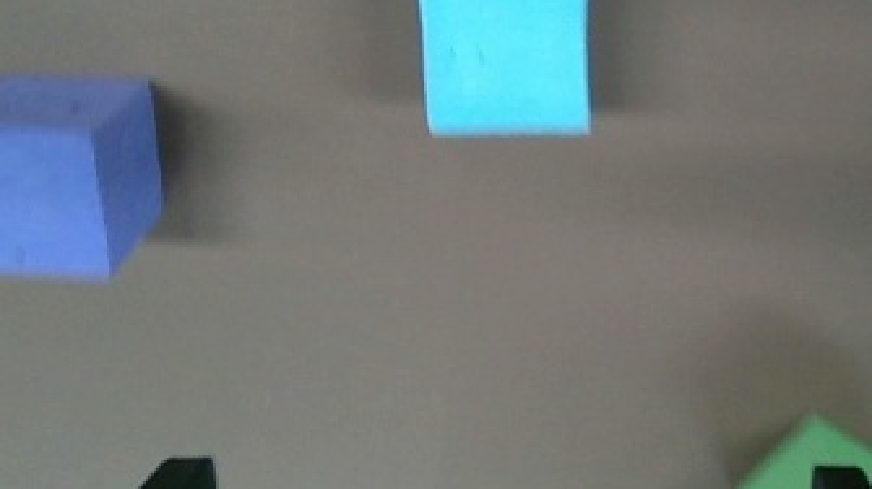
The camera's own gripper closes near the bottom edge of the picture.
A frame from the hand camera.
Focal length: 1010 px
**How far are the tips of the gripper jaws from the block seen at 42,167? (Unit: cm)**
~28.0 centimeters

